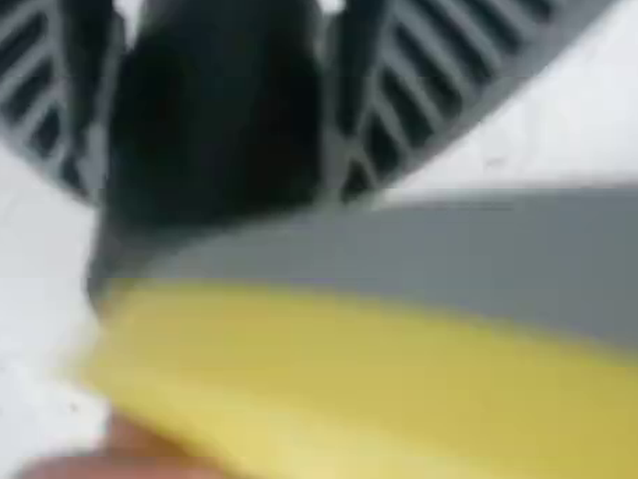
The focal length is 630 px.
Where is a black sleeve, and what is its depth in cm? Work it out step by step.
Pixel: (211, 84)
Endpoints: (110, 140), (319, 145)
Span in pixels = sqrt((319 - 110)**2 + (145 - 140)**2) = 209 px
True span ~ 2.8 cm
Distance from the camera = focal length * true span / span in pixels = 630 * 2.8 / 209 = 8.4 cm
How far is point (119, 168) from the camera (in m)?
0.083
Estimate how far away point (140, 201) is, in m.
0.080
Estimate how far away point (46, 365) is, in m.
0.239
